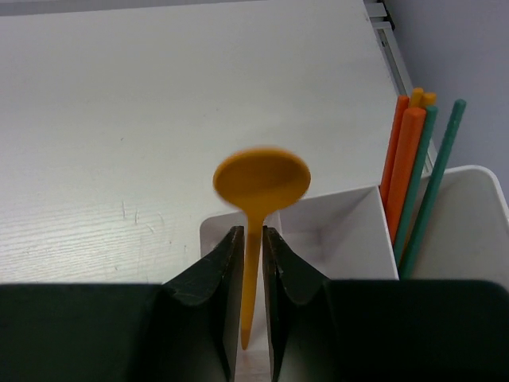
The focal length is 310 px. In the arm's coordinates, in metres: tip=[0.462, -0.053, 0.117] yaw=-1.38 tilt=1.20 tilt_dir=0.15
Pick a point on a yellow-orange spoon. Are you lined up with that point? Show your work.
Yellow-orange spoon: pixel (261, 181)
Going straight down, the gripper lands at: (251, 233)
Gap right in the picture ≈ 0.003 m
Gap up in the picture ≈ 0.019 m
Picture right, in the arm's axes = (cos(yaw), sin(yaw)) = (cos(-1.38), sin(-1.38)) = (0.190, -0.982)
Picture up, in the arm's axes = (-sin(yaw), cos(yaw)) = (0.982, 0.190)
Move = gap right × picture right + gap up × picture up = 0.003 × (0.190, -0.982) + 0.019 × (0.982, 0.190) = (0.019, 0.001) m
Target = tip + move = (0.462, -0.053) + (0.019, 0.001) = (0.481, -0.052) m
Distance to move = √(0.019² + 0.001²) = 0.019 m
Lined up (within 0.02 m)? 0.019 < 0.02, so yes
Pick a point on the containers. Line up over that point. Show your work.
Containers: pixel (350, 219)
Going straight down, the gripper lands at: (251, 233)
Gap right in the picture ≈ 0.066 m
Gap up in the picture ≈ 0.018 m
Picture right, in the arm's axes = (cos(yaw), sin(yaw)) = (cos(-1.38), sin(-1.38)) = (0.190, -0.982)
Picture up, in the arm's axes = (-sin(yaw), cos(yaw)) = (0.982, 0.190)
Move = gap right × picture right + gap up × picture up = 0.066 × (0.190, -0.982) + 0.018 × (0.982, 0.190) = (0.030, -0.061) m
Target = tip + move = (0.462, -0.053) + (0.030, -0.061) = (0.492, -0.114) m
Distance to move = √(0.030² + (-0.061)²) = 0.068 m
Already lined up (within 0.02 m)? 0.068 ≥ 0.02, so no
